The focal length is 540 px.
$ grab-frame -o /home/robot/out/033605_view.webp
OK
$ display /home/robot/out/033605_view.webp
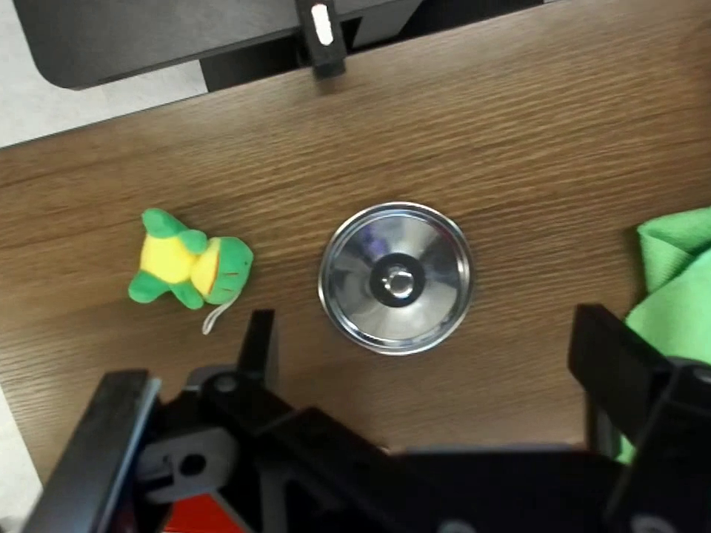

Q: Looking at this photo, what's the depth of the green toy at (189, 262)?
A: 0.294 m
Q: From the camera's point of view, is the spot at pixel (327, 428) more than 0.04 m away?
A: yes
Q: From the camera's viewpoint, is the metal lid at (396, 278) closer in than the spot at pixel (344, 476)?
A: no
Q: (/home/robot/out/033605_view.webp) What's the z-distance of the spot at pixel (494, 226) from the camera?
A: 0.335 m
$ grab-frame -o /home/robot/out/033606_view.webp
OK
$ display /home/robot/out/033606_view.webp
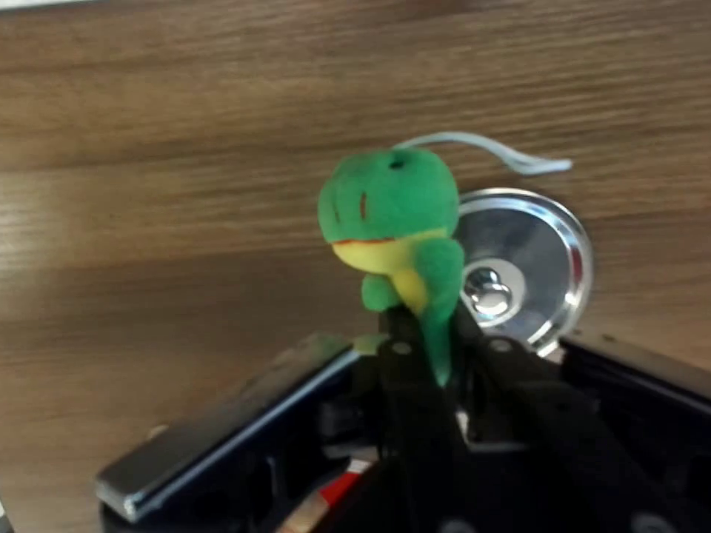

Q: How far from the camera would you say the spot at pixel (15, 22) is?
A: 0.189 m
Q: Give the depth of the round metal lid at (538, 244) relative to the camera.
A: 0.232 m
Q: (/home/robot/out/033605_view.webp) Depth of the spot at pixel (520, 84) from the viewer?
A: 0.317 m
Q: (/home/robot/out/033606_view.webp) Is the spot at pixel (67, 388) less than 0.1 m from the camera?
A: no
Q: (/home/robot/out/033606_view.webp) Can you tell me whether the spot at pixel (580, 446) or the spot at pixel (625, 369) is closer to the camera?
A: the spot at pixel (580, 446)
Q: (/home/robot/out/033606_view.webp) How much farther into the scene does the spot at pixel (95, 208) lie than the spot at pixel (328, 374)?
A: 0.106 m
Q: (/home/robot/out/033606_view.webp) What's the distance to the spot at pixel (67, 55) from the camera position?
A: 0.195 m
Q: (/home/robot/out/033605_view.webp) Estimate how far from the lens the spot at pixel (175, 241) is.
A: 0.291 m
